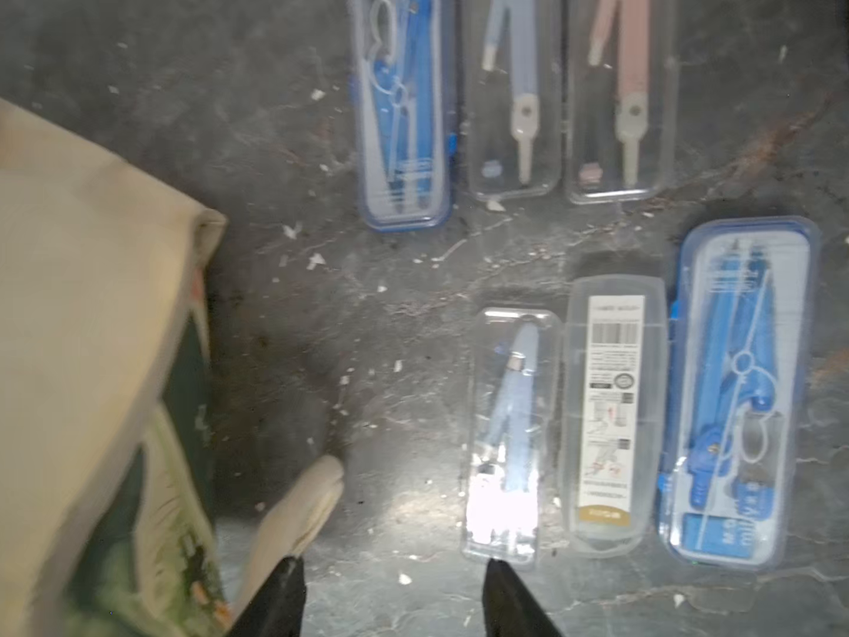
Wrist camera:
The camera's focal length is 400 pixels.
Q1. Is the labelled case at x=615, y=413 to be moved right or left in the image to line up with the gripper, which stays still?
A1. left

Q2. Identify the direction, left or right, in which the blue case at x=740, y=390 must move to be horizontally centred in the picture.
A2. left

Q3. Does 8 centimeters of forward motion overshoot the labelled case at x=615, y=413, in terms of where the gripper's fingertips end up? Yes or no?
A3. no

